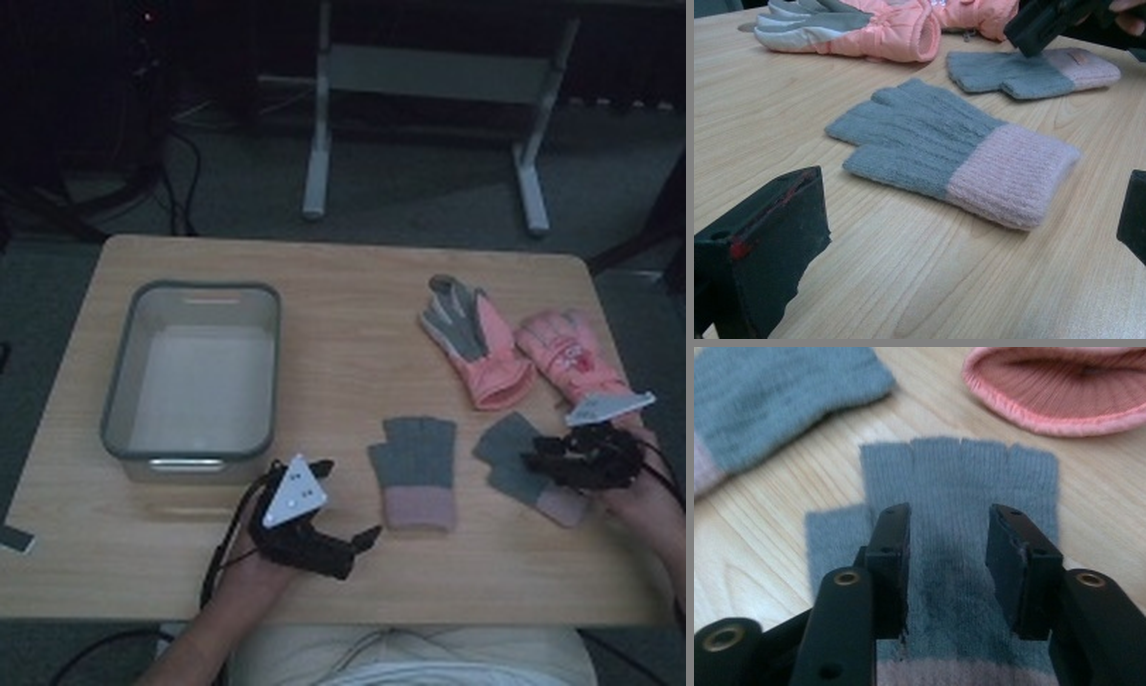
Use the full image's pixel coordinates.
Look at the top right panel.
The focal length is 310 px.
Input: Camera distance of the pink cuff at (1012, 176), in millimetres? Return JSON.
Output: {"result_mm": 161}
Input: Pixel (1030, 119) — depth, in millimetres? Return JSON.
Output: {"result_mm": 242}
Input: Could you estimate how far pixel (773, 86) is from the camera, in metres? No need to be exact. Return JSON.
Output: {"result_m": 0.28}
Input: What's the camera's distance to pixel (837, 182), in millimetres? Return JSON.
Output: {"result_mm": 185}
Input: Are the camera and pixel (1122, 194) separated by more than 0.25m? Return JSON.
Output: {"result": false}
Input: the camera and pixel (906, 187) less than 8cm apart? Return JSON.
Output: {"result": false}
